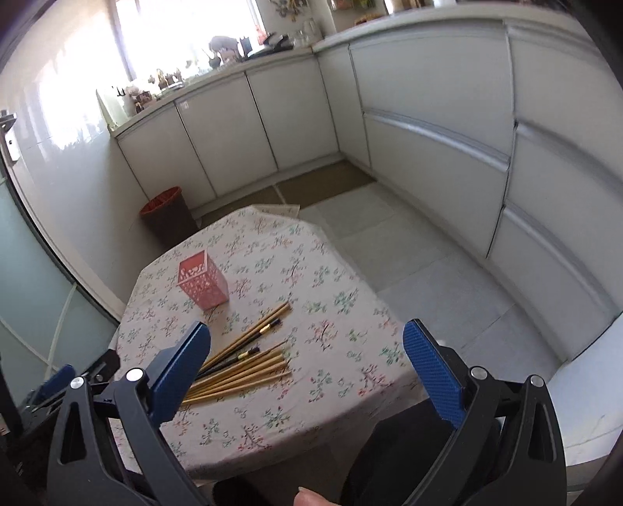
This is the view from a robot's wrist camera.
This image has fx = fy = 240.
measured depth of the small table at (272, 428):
285 mm
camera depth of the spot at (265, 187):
1446 mm
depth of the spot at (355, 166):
1375 mm
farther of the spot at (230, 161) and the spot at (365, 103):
the spot at (230, 161)
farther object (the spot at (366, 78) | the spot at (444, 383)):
the spot at (366, 78)
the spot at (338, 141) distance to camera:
1364 mm
